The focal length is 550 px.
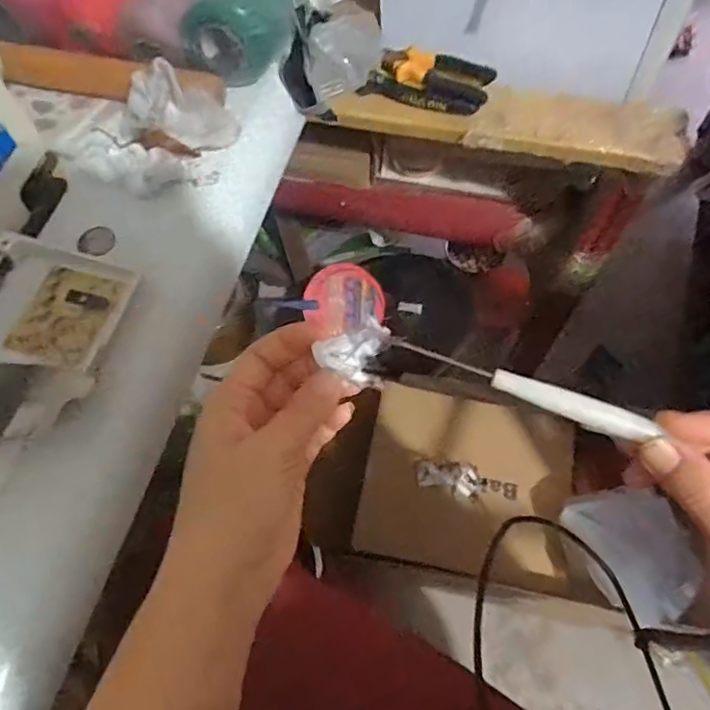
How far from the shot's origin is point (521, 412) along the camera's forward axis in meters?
0.67

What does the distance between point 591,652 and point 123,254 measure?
84.9cm

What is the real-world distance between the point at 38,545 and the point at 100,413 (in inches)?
3.09

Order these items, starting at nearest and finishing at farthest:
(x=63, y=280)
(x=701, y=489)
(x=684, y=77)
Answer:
1. (x=701, y=489)
2. (x=63, y=280)
3. (x=684, y=77)

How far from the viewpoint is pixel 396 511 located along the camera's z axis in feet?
2.14

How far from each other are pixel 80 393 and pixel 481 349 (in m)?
0.75

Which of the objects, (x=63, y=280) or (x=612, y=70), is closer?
(x=63, y=280)

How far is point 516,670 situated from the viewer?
2.811 ft

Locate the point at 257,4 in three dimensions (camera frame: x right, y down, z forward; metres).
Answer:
(-0.068, -0.244, 0.382)

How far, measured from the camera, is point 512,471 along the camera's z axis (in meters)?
0.66

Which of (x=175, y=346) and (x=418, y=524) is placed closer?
(x=175, y=346)

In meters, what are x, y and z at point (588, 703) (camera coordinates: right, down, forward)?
(0.357, 0.533, 0.839)

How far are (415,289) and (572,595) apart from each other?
722 millimetres

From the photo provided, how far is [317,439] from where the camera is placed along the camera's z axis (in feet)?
1.01

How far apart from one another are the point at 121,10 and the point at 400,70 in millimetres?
256

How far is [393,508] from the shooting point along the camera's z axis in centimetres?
65.3

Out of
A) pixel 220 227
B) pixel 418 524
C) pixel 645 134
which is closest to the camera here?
pixel 220 227

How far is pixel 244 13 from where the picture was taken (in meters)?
0.38

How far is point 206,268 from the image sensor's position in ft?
1.24

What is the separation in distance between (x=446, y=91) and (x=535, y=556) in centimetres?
50.7

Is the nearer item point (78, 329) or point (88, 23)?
point (78, 329)

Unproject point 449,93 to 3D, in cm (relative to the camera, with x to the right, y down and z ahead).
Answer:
(9.2, -25.3, 53.2)

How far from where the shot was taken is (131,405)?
342mm
